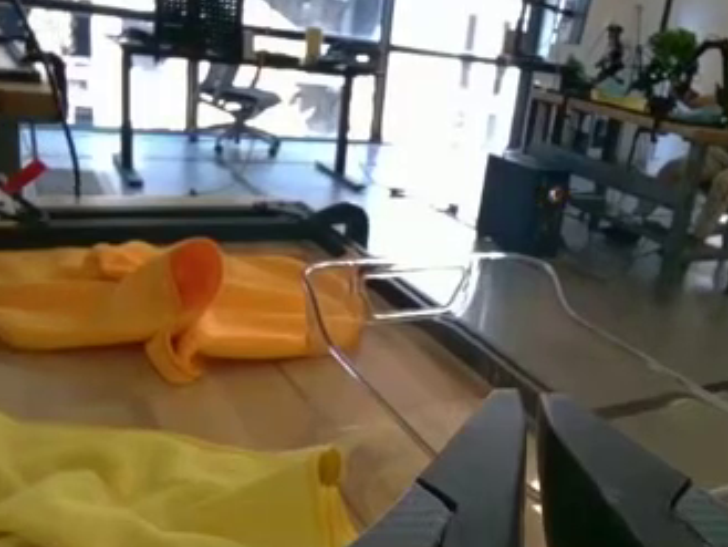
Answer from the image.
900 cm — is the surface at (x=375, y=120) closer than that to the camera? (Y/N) Y
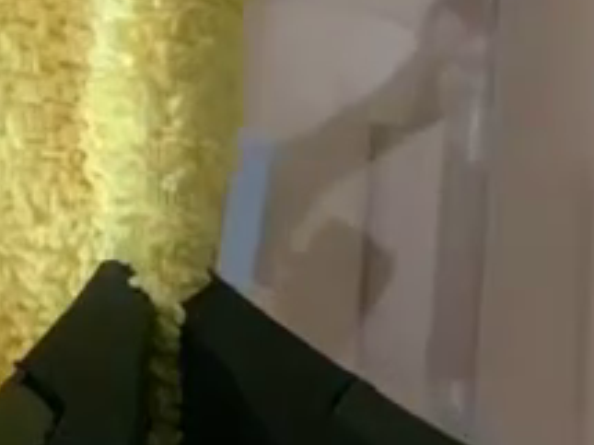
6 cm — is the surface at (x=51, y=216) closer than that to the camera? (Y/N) N
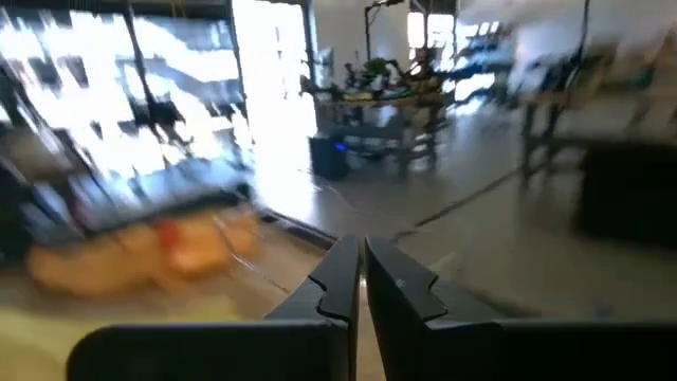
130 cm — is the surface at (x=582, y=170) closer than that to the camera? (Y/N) N
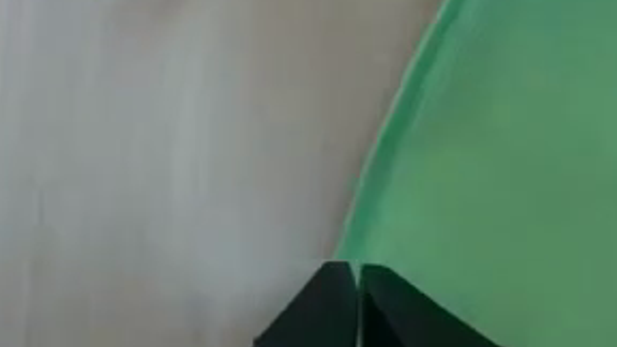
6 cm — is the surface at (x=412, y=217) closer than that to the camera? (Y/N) N
